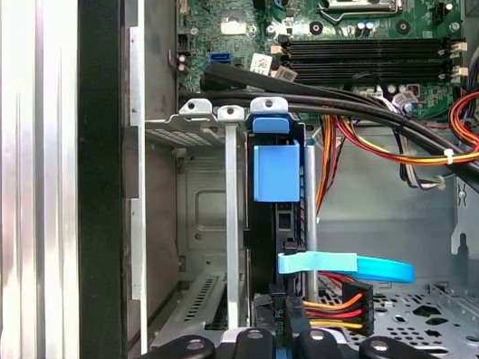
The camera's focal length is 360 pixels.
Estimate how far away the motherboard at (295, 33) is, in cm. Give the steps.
Real span ≈ 24.3 cm
Endpoints: (178, 33), (461, 33)
Span in pixels = 461 − 178 = 283 px
Depth = focal length × real span / span in pixels = 360 × 24.3 / 283 = 30.9 cm
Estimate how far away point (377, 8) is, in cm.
30.5
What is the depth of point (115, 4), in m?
0.151
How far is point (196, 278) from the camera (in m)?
0.317
